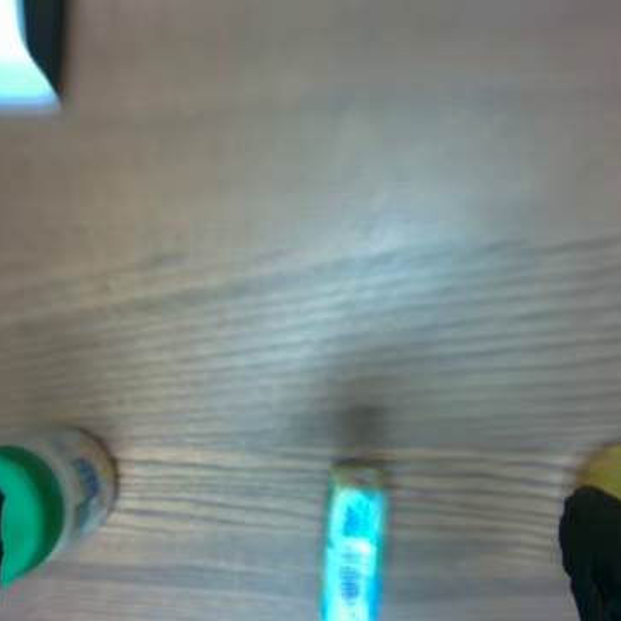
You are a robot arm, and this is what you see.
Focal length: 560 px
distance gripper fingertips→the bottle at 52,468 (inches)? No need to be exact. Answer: 9 in
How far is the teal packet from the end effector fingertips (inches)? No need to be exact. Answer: 8 in
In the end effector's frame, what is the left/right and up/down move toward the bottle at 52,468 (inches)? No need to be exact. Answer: 5 in to the left, 5 in down
